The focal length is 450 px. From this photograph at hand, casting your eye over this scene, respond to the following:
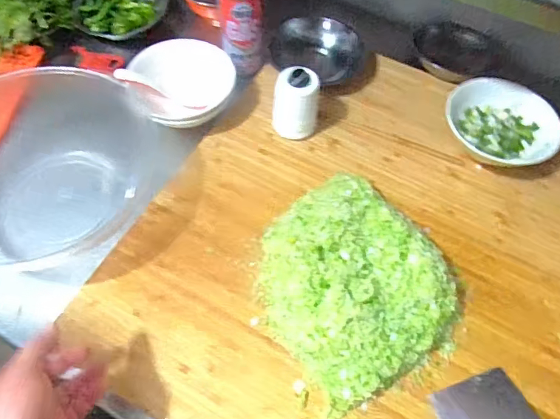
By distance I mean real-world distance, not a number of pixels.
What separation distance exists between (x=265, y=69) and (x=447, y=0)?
1.076ft

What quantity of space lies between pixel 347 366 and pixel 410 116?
39.2cm

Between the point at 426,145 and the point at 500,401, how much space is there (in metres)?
0.350

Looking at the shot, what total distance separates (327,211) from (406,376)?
0.209m

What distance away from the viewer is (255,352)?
510 mm

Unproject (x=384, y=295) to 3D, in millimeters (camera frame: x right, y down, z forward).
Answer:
(116, 96, 497)

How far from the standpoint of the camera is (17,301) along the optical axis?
0.550 m

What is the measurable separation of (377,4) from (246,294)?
1.956 feet

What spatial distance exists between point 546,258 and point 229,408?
443mm

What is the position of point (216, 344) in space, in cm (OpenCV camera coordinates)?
(-7.4, 15.7, 52.0)

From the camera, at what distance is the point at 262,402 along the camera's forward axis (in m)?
0.484

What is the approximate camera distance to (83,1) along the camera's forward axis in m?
0.783

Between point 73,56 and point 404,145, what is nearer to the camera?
point 404,145

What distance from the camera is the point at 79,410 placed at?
431 mm

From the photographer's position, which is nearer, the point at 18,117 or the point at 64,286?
the point at 64,286

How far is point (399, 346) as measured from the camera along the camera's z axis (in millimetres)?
483

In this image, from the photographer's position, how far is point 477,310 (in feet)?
1.798

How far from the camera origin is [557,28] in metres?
0.638

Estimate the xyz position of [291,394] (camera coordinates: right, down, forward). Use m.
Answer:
(0.012, 0.202, 0.489)

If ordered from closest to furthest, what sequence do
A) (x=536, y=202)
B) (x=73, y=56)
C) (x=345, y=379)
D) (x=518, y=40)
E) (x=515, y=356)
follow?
1. (x=345, y=379)
2. (x=515, y=356)
3. (x=536, y=202)
4. (x=518, y=40)
5. (x=73, y=56)

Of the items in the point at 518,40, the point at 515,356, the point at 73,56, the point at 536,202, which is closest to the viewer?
the point at 515,356

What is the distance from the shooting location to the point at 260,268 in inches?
22.02
